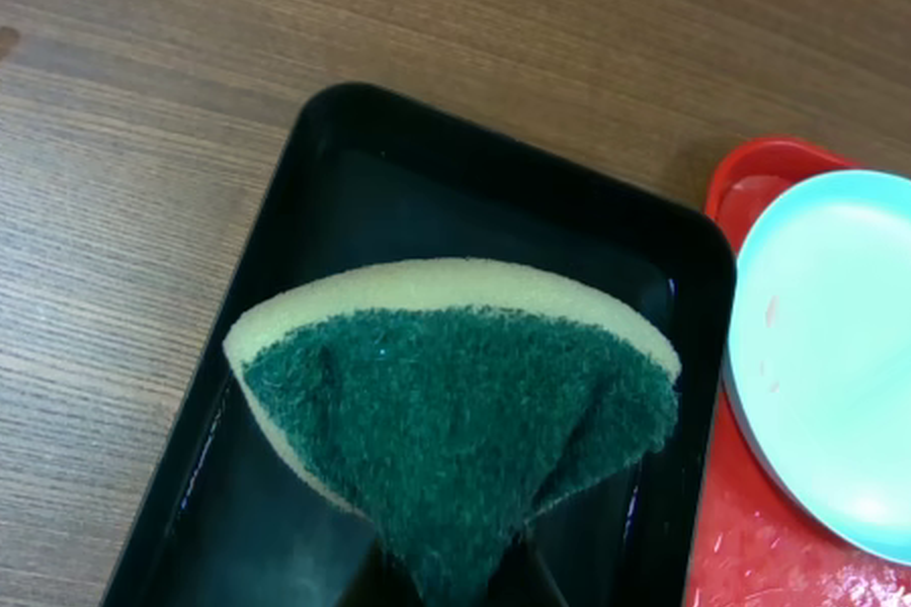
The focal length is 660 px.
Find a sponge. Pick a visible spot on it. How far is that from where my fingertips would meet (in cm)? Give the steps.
Where the fingertips would meet: pixel (449, 537), depth ~ 9.5 cm
Sponge: pixel (458, 381), depth ~ 7.5 cm
Forward = object depth - fingertip depth = 7.5 - 9.5 = -2.0 cm
Right of the fingertips ~ 0.1 cm
Down from the fingertips ~ -2.5 cm
Straight-line distance = sqrt(forward**2 + right**2 + down**2) = sqrt((-2.0)**2 + 0.1**2 + (-2.5)**2) = 3.2 cm
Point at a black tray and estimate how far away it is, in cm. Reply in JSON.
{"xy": [403, 185], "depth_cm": 28.7}
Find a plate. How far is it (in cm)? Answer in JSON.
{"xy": [893, 373], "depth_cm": 32.3}
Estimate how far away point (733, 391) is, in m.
0.293
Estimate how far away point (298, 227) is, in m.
0.270
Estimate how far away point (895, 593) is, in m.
0.295
